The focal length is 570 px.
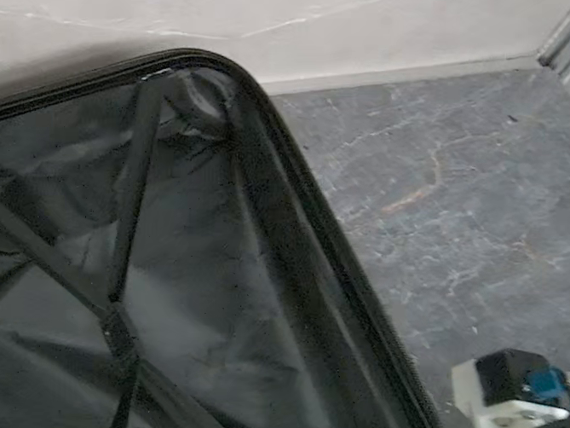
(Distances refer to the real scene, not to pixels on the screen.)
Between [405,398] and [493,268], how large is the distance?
1.006 ft

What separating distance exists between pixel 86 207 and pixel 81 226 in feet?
0.059

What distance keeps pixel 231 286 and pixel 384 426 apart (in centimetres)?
15.1

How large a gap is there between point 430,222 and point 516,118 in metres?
0.205

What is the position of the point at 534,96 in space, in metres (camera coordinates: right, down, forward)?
(0.280, -0.135, 0.855)

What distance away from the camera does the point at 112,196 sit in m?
0.507

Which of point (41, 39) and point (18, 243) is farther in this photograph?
point (41, 39)

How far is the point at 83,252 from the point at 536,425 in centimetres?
32.4

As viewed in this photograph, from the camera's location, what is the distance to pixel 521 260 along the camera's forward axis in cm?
70.5

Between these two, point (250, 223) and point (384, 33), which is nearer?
point (250, 223)

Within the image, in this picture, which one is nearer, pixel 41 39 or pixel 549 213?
pixel 41 39

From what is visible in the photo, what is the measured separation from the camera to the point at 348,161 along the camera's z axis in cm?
71.4

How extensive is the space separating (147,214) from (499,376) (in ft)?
0.911

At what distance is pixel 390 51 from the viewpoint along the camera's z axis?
2.620 ft

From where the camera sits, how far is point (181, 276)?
500 millimetres

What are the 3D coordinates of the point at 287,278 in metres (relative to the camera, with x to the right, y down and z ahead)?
(-0.003, 0.049, 0.496)

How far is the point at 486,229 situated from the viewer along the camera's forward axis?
2.340 ft

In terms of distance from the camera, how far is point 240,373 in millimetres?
477

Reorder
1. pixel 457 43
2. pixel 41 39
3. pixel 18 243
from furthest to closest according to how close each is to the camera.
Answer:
1. pixel 457 43
2. pixel 41 39
3. pixel 18 243

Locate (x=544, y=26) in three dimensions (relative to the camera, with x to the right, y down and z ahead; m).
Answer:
(0.296, -0.219, 0.872)

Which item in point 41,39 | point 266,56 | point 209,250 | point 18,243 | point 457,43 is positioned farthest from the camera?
point 457,43

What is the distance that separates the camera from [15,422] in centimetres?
41.2

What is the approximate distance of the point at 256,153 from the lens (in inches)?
20.42
